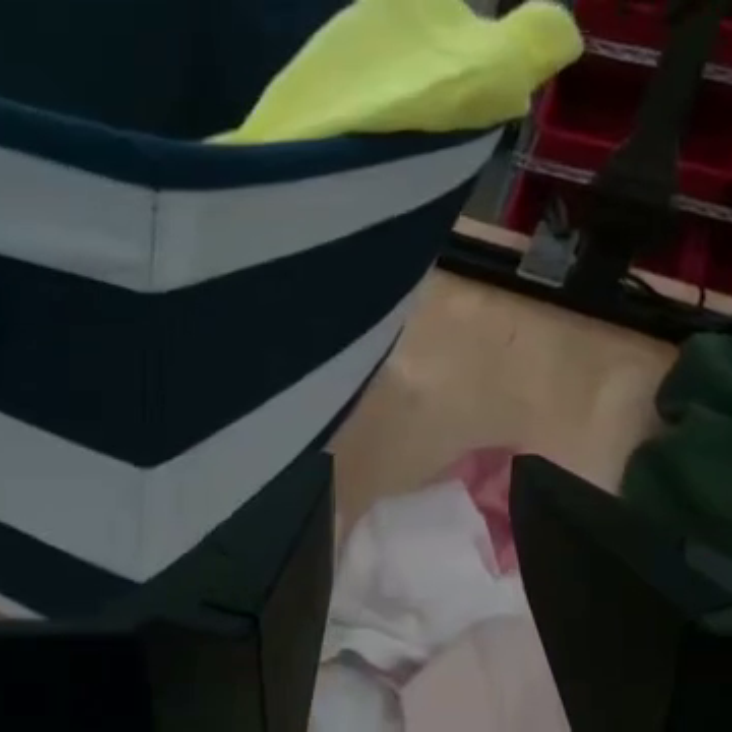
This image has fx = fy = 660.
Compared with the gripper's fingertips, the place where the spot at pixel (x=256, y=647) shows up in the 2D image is lower.
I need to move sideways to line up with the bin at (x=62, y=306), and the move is 9.1 cm to the left.
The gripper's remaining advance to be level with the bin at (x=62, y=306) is 7.1 cm.
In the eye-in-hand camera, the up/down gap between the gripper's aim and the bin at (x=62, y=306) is 1.3 cm up.
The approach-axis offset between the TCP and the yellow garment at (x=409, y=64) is 12.6 cm.
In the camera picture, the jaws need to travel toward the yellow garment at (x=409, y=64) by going up.
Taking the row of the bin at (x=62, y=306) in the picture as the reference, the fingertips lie below it.
